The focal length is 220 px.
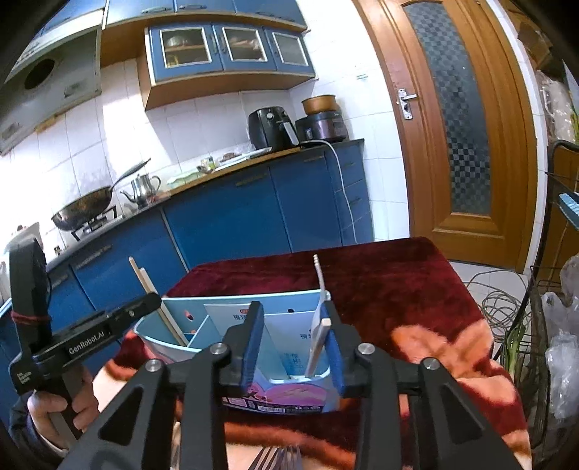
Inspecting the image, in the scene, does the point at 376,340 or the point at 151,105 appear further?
the point at 151,105

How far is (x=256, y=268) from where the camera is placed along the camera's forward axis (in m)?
0.452

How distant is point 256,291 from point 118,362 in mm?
298

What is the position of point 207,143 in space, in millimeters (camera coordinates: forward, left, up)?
(1142, 488, 636)

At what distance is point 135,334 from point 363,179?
1.457 metres

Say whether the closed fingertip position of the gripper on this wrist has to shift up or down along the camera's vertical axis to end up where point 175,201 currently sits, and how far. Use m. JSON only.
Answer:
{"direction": "up", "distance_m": 0.201}

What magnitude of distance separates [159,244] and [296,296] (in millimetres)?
643

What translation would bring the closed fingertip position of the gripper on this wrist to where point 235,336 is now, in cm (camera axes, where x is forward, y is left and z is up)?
(-4.0, 2.5, 0.0)

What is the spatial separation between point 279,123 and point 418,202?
35.93 inches

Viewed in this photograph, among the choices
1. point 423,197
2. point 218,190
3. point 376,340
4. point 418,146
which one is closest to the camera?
point 376,340

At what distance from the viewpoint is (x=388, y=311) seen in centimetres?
25.9

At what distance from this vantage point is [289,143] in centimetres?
110.7

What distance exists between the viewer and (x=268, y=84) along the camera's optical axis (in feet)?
3.880

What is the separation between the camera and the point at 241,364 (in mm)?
74

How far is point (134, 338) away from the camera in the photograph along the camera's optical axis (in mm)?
317

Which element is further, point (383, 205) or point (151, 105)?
point (383, 205)

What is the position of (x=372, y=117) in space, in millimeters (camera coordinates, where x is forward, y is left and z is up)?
(1143, -514, 837)

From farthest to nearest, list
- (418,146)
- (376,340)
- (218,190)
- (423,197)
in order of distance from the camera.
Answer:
(423,197), (418,146), (218,190), (376,340)

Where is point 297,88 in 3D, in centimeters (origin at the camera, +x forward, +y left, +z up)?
(136.9, -5.4, 125.2)

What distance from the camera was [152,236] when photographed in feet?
2.047

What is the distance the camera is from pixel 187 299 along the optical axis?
0.212 metres

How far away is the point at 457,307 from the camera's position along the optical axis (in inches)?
8.56

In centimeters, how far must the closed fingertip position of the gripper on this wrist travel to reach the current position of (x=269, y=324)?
7.6

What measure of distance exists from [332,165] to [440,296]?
3.404ft

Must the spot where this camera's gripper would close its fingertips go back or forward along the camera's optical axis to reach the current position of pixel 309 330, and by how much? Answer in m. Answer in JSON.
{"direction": "forward", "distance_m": 0.060}

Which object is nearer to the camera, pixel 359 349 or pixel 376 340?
pixel 359 349

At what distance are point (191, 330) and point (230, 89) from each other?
140.6 centimetres
